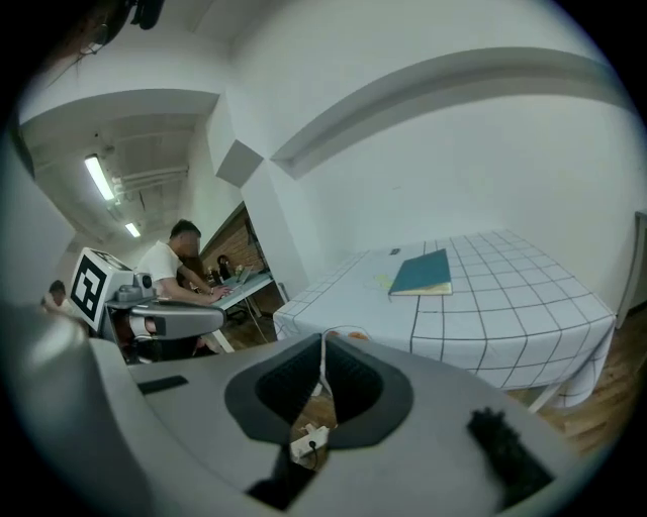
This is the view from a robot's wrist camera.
How far off is the spot at pixel 270,279 from whoever took this picture in cm? Roughly is fine.
Depth: 120cm.
How far away from the viewer does the spot at pixel 414,250 sit in cm? Roughly is fine.
Somewhere near 58cm.
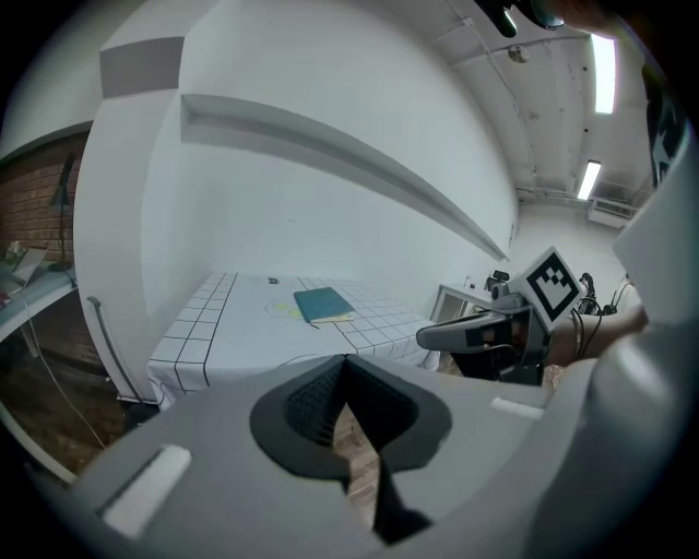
How far off is the spot at pixel 472,234 from whoever took this picture in cm? Roughly is fine.
Depth: 176cm.
How far away from the viewer does the spot at pixel 262,185 sit in cm? Roughly is fine.
Somewhere near 63cm.
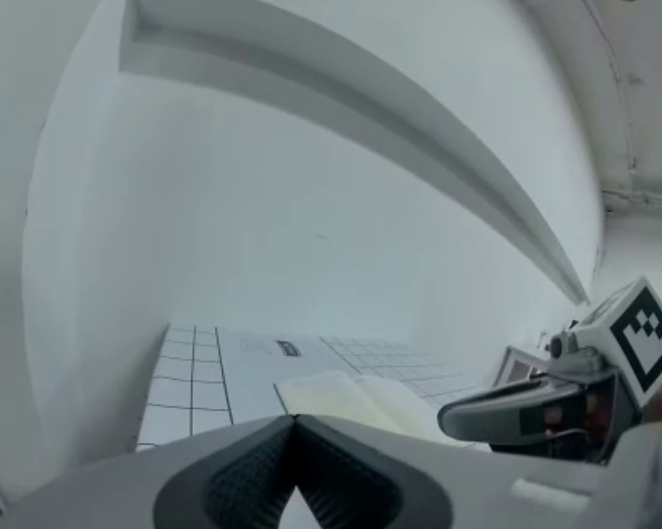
How far off is the spot at pixel 157,423 from whoever took this picture in cm? Roughly is fine.
Depth: 20cm.
How far away from the viewer does the spot at pixel 196,228 sit in cm? Roughly is fine.
Somewhere near 49cm.
